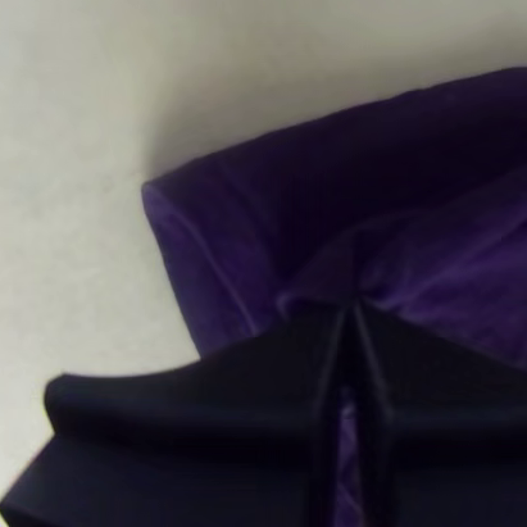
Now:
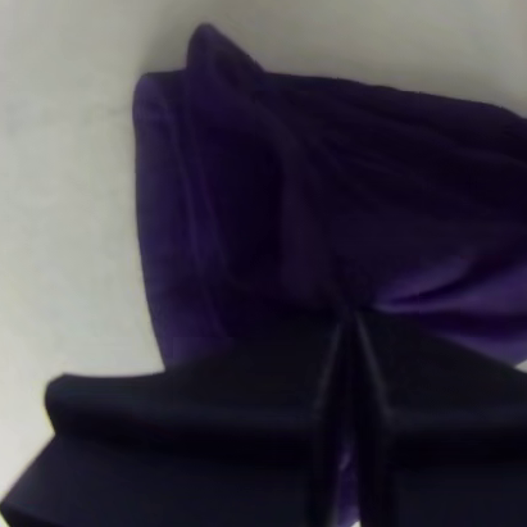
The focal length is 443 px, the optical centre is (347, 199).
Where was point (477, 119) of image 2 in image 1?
[517, 102]
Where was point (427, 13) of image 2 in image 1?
out of view
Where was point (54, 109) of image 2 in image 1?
[72, 181]
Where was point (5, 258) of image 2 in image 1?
[50, 331]
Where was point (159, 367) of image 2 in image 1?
hidden
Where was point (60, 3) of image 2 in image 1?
[60, 73]
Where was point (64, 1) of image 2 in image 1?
[64, 71]
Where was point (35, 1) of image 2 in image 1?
[35, 78]
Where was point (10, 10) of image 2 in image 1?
[13, 92]
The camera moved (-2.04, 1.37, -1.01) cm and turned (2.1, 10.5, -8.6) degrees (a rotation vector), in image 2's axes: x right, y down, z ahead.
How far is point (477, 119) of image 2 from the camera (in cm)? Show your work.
In image 1: (517, 102)
Lens distortion: too large to triangulate
Depth ~ 24.8 cm
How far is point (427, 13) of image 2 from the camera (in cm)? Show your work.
In image 1: out of view, so can't triangulate
Depth ~ 29.6 cm
